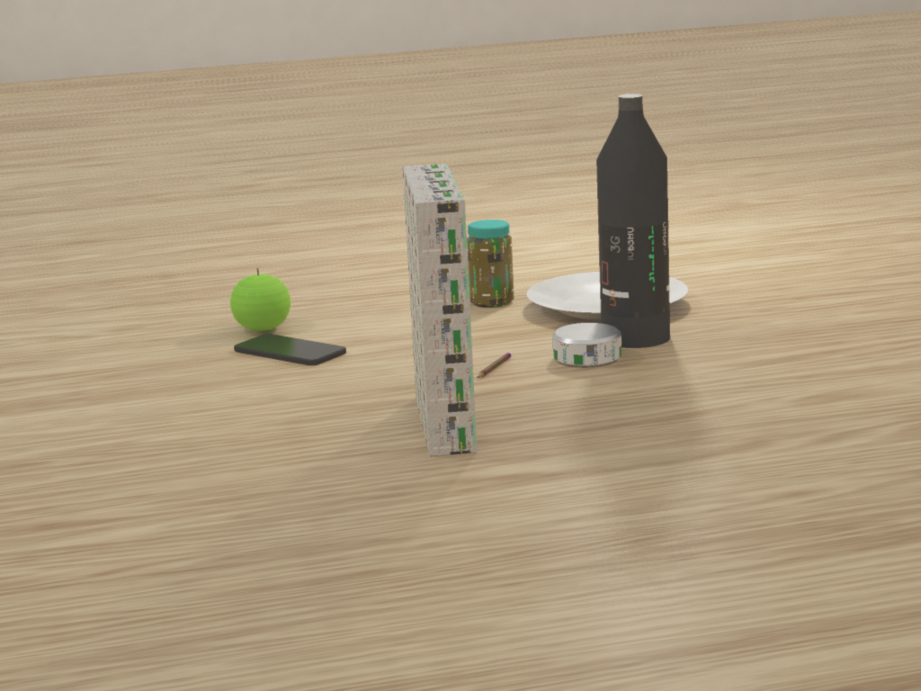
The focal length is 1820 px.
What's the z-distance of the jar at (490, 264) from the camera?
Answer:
2.5 meters
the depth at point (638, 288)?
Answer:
2.3 meters
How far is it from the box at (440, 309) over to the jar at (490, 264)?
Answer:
0.6 meters
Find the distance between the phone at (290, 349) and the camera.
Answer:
2.3 meters
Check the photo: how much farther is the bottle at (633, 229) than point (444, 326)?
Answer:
0.3 meters
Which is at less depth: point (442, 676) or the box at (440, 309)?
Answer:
point (442, 676)
